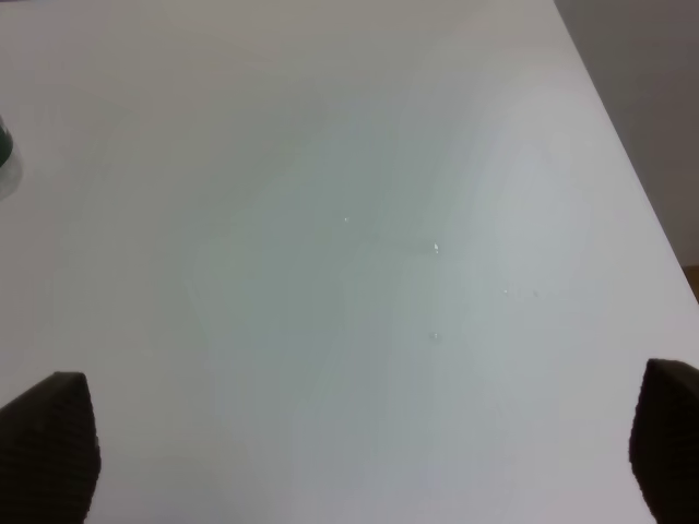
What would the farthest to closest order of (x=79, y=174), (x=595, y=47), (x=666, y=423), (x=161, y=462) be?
(x=595, y=47)
(x=79, y=174)
(x=161, y=462)
(x=666, y=423)

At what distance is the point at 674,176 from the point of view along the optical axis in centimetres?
89.9

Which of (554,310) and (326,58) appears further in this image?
(326,58)

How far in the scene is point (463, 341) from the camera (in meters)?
0.384

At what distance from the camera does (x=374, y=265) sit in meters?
0.415

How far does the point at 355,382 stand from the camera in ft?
1.189

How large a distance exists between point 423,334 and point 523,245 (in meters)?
0.101

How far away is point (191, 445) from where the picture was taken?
334 mm

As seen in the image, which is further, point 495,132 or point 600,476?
point 495,132

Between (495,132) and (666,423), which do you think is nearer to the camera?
(666,423)

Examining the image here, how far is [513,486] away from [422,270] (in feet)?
0.457

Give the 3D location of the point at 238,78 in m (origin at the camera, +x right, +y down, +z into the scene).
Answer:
(-0.089, -0.145, 0.526)

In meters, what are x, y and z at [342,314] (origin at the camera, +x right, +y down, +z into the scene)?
(-0.006, 0.031, 0.389)

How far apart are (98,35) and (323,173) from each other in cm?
23.8

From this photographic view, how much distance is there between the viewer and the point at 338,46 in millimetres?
561

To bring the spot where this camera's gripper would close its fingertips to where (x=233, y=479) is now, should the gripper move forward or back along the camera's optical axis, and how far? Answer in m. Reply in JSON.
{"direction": "forward", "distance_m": 0.205}

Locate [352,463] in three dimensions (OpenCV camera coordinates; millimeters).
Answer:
(0, 100, 334)

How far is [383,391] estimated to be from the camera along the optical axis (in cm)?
36.0

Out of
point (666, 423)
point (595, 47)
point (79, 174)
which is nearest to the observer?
point (666, 423)

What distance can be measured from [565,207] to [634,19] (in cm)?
35.4

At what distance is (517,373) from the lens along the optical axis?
1.222 feet

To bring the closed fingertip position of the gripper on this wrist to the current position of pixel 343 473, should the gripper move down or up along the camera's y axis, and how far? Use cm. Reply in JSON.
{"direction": "down", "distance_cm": 7.4}

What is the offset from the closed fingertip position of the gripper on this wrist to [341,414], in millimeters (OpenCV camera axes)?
(-8, 50, 230)

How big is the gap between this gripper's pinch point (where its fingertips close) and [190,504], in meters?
0.227

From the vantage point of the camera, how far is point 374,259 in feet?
1.371

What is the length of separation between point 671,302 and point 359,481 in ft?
0.738

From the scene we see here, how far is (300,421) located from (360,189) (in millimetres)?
176
